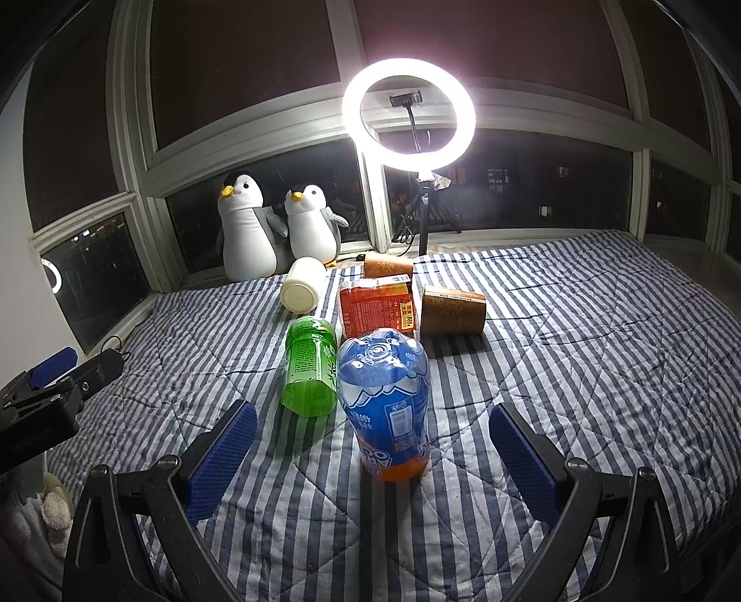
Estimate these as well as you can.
1. When you look at this picture and think about how far things are from the camera, which would you say is nearer, the blue plastic bottle-shaped cup at pixel <384, 407> or the brown patterned paper cup at pixel <452, 310>?
The blue plastic bottle-shaped cup.
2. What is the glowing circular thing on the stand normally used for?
It is a ring light, used to give even lighting for photos or videos.
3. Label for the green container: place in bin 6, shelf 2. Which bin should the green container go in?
The green container should go in bin 6.
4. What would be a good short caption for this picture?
Two plush penguins watching over colourful containers at night
5. With the gripper opened to 110 millimetres, will the brown patterned paper cup at pixel <452, 310> fit between the fingers?
Yes.
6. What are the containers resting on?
They are resting on a quilted cover with dark and light stripes.
7. I'm curious how wide the blue plastic bottle-shaped cup at pixel <384, 407> is.
59 millimetres.
8. camera to the blue-and-white striped quilt at pixel <579, 370> distance pls
288 millimetres.
